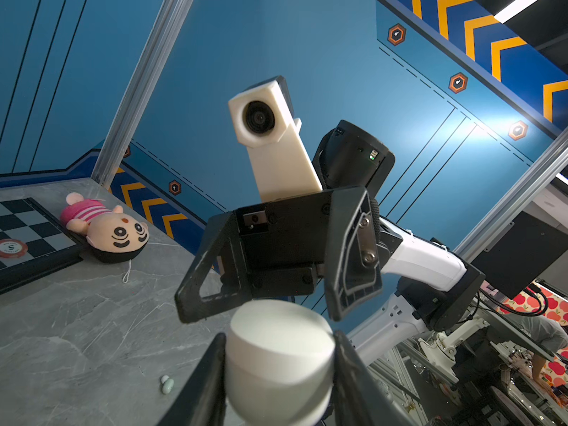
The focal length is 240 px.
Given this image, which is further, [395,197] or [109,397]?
[395,197]

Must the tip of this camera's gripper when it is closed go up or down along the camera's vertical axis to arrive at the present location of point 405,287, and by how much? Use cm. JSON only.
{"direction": "down", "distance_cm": 7.9}

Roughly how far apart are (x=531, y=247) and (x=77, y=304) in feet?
3.803

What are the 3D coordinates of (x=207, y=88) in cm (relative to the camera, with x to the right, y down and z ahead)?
(-22.3, -33.7, 68.3)

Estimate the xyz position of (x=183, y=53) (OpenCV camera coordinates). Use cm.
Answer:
(-28.9, -42.5, 66.8)

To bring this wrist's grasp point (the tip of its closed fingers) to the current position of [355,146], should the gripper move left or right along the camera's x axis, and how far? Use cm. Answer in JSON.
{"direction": "right", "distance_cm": 6.8}

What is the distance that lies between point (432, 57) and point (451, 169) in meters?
0.276

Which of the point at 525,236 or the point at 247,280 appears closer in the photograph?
the point at 247,280

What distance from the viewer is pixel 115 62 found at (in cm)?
59.5

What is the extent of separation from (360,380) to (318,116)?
673mm

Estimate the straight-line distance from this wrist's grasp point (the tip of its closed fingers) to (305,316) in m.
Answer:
0.015

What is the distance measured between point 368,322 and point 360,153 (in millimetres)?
362

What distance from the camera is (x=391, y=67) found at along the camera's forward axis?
0.621 m

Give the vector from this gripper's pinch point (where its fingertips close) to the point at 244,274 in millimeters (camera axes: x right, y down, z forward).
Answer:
(-28, -6, 86)

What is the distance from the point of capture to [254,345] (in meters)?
0.076

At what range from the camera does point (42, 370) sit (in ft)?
1.084

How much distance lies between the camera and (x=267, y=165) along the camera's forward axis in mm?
176

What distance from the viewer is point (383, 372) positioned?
869 mm

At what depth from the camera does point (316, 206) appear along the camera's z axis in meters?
0.167

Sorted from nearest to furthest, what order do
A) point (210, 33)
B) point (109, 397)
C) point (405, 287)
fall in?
point (109, 397) → point (405, 287) → point (210, 33)

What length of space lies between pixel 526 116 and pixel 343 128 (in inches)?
27.41

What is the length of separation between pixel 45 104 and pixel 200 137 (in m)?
0.340

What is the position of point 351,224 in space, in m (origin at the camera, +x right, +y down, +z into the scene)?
(0.037, 0.006, 0.132)

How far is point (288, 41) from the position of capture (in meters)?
0.633

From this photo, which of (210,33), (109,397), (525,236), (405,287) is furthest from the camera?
(525,236)

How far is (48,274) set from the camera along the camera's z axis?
0.428 meters

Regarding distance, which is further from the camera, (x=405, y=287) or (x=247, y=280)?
(x=405, y=287)
